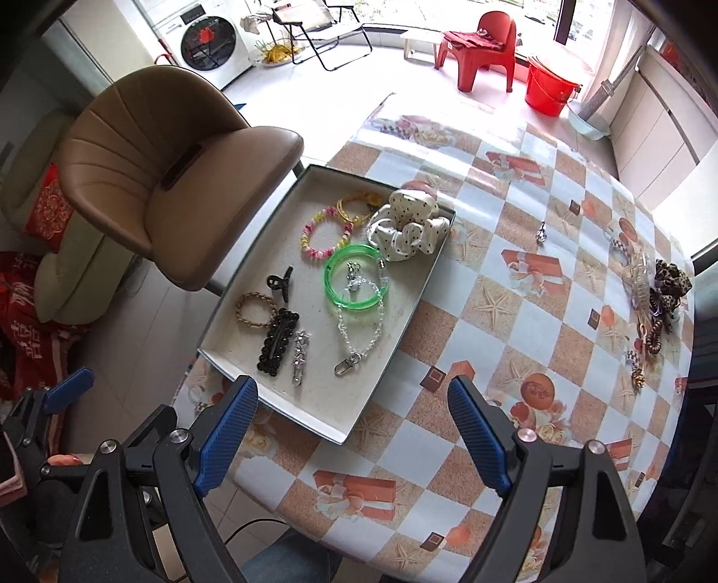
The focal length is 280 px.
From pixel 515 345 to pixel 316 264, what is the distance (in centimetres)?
26.3

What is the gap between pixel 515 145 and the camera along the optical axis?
1.141 feet

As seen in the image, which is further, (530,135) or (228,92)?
(228,92)

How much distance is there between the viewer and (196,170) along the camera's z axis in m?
0.613

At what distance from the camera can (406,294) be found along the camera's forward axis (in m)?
0.316

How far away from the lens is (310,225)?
0.347 metres

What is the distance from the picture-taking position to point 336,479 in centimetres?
27.1

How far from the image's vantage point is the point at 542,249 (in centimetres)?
30.6

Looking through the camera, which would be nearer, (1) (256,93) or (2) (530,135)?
(2) (530,135)

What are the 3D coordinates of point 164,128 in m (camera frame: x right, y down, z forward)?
(-0.581, -0.553, 0.570)

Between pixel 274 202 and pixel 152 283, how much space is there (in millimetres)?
724

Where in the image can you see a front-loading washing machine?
(210, 45)

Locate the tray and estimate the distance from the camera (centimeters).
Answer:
(395,314), 31.2 centimeters

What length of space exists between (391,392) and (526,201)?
1.081ft

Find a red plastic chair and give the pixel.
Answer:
(469,61)

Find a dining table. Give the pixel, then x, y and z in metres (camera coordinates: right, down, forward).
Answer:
(515, 292), at (0.203, -0.018, 0.299)

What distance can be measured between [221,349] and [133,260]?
1.308m

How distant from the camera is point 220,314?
1.045ft

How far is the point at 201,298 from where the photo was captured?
1.024 metres

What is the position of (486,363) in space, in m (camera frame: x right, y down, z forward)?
(0.153, 0.064, 0.284)

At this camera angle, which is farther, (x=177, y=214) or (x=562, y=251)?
(x=177, y=214)
